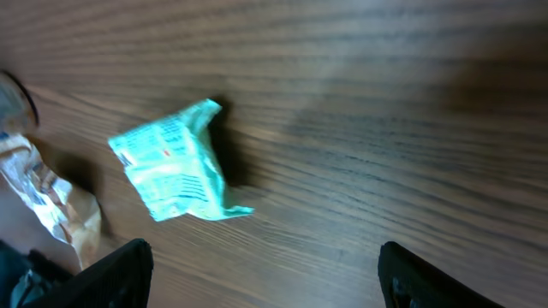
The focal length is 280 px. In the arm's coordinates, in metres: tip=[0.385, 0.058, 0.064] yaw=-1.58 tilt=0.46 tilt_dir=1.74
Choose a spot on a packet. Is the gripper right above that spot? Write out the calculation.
Packet: pixel (164, 153)
Where the gripper would land: (330, 160)
Gap right in the image ≈ -0.095 m
Gap up in the image ≈ -0.007 m, ignoring height (the point only appears above the landing spot because of the viewpoint)
Image right, in the arm's axes = (cos(yaw), sin(yaw)) = (cos(-1.58), sin(-1.58)) = (-0.009, -1.000)
Image up, in the arm's axes = (-sin(yaw), cos(yaw)) = (1.000, -0.009)
Move = gap right · image right + gap up · image up = -0.095 · (-0.009, -1.000) + (-0.007) · (1.000, -0.009) = (-0.006, 0.095) m
Target = tip + move = (0.385, 0.058) + (-0.006, 0.095) = (0.379, 0.153) m
Length of the move = √((-0.006)² + 0.095²) = 0.095 m
Lined up (within 0.02 m)? 0.095 ≥ 0.02, so no
